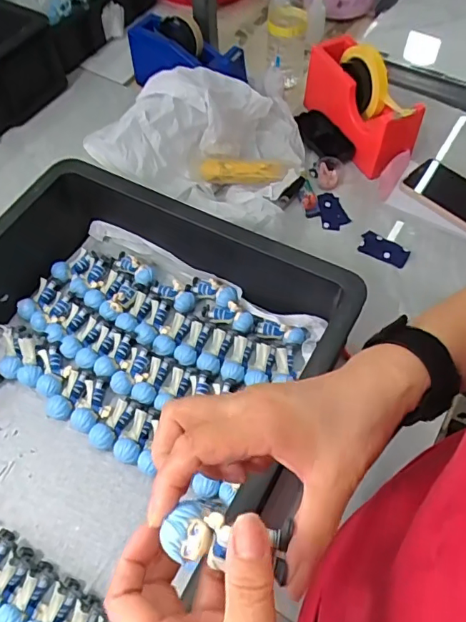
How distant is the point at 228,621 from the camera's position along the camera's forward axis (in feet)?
0.653

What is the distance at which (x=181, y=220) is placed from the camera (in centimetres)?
54.7

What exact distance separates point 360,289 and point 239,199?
227mm

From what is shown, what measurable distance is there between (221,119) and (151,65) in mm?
219

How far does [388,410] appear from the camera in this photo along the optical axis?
0.267m

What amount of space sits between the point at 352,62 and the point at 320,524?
56.6cm

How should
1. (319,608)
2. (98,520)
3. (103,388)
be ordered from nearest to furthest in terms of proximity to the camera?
1. (319,608)
2. (98,520)
3. (103,388)

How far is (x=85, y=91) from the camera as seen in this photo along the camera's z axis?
827 millimetres

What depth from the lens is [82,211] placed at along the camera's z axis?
63.0cm

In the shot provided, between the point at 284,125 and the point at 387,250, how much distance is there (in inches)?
8.95

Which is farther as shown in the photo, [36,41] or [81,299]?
[36,41]

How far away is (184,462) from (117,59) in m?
0.790

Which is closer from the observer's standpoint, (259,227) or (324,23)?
(259,227)

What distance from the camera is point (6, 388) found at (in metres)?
0.565

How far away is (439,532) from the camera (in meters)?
0.213

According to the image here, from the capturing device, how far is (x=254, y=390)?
266mm

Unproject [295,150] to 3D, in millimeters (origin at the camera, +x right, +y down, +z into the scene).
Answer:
(85, -218, 674)

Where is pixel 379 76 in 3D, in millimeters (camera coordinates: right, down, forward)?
(174, -278, 590)

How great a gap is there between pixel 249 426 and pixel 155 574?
90 millimetres

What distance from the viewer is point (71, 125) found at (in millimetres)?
789

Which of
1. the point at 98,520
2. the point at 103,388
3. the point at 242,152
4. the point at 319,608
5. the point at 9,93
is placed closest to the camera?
the point at 319,608

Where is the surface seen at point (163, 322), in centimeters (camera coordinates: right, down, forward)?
(-8.4, 1.4, 59.7)

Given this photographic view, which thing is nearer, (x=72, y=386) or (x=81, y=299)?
(x=72, y=386)
